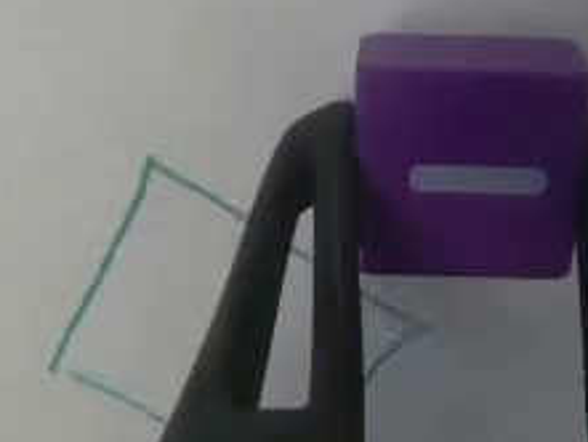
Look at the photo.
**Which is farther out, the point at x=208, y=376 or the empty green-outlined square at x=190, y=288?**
empty green-outlined square at x=190, y=288

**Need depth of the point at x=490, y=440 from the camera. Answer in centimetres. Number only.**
15.5

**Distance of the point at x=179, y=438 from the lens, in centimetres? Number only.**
7.9

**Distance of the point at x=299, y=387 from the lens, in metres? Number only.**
0.153

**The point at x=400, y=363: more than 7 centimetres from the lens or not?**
yes

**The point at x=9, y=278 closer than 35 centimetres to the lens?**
yes

